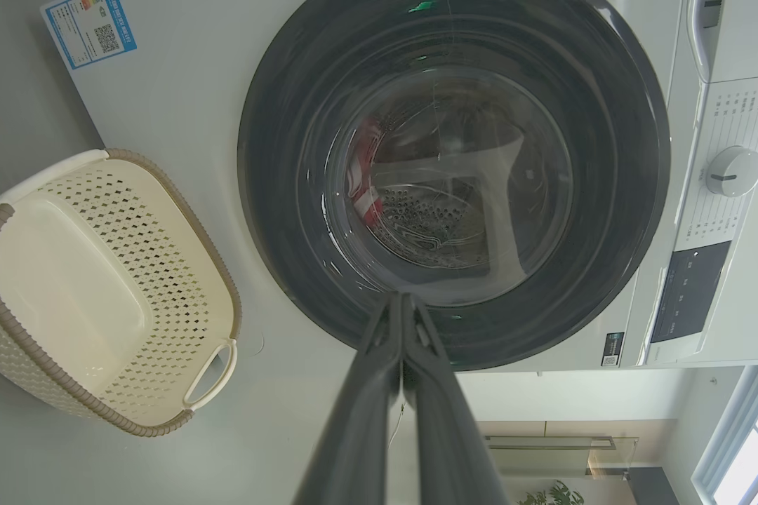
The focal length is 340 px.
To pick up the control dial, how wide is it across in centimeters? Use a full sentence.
A grasp on the control dial requires a jaw opening of about 4.9 cm.
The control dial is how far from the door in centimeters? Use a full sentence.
The direct distance between the door and the control dial works out to 47.7 cm.
